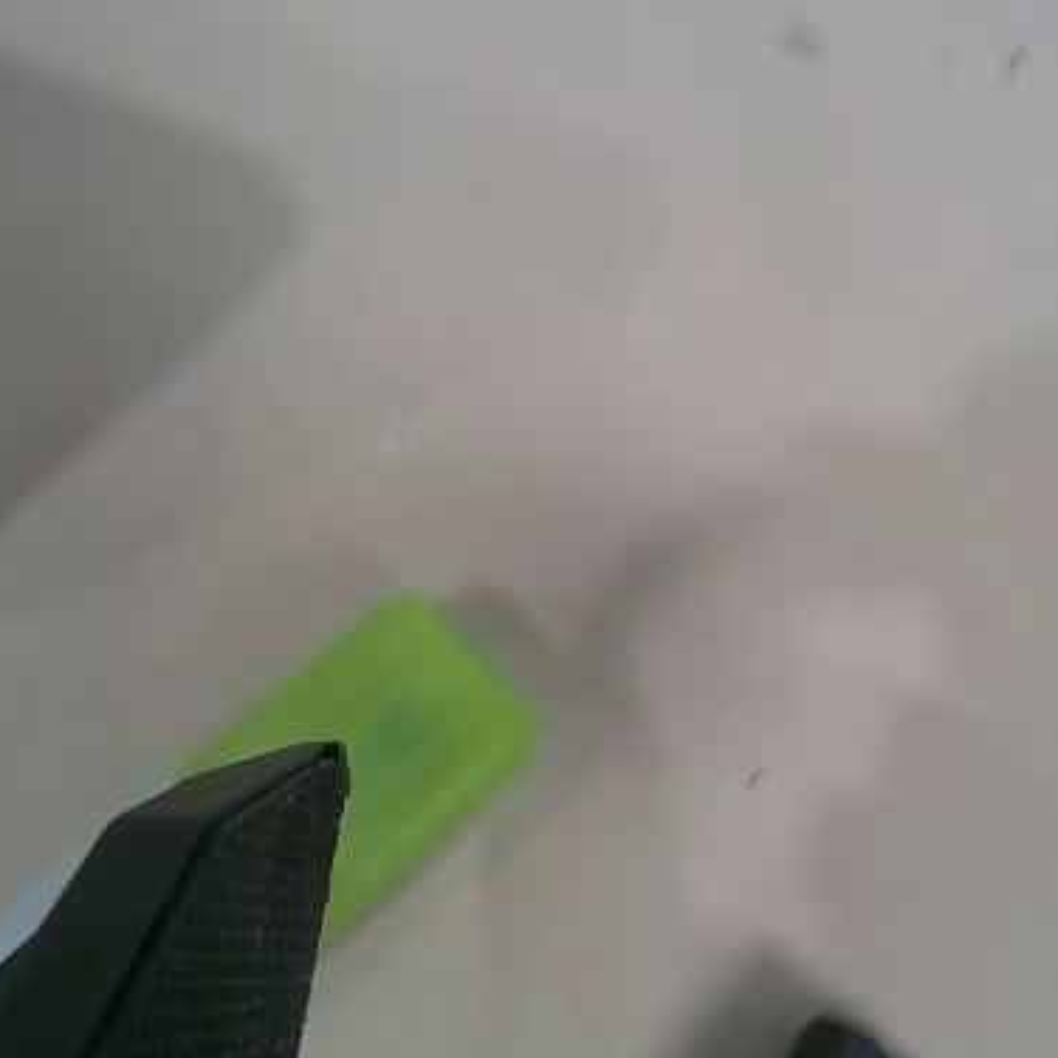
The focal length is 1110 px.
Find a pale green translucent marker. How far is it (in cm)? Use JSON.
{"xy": [427, 718], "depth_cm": 12.9}
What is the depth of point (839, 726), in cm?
15.2
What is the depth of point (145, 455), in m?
0.145
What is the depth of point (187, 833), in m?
0.074
